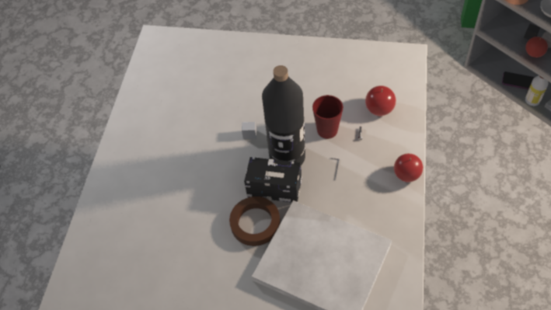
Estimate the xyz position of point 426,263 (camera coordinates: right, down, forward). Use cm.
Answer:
(51.6, 37.3, 216.6)

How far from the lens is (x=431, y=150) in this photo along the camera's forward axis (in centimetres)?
242.0

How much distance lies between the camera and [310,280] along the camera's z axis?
52.37 inches

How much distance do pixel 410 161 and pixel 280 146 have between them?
0.30m

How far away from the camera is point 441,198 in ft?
7.55

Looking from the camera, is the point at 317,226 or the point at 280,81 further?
the point at 317,226

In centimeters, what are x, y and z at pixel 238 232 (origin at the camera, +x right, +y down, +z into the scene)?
(-8.0, 17.1, 139.9)

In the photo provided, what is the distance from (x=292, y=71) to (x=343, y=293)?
63.4 cm

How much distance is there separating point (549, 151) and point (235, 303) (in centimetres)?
157.5

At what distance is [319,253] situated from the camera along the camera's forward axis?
136.2 cm

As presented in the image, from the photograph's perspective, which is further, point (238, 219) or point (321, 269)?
point (238, 219)

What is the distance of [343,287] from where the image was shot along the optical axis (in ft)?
4.32

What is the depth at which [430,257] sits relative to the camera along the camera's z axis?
2177mm

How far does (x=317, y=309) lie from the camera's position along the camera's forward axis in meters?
1.31

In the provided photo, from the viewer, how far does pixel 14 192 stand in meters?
2.43

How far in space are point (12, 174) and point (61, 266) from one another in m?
1.21

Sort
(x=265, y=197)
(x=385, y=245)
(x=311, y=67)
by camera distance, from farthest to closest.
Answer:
(x=311, y=67) → (x=265, y=197) → (x=385, y=245)
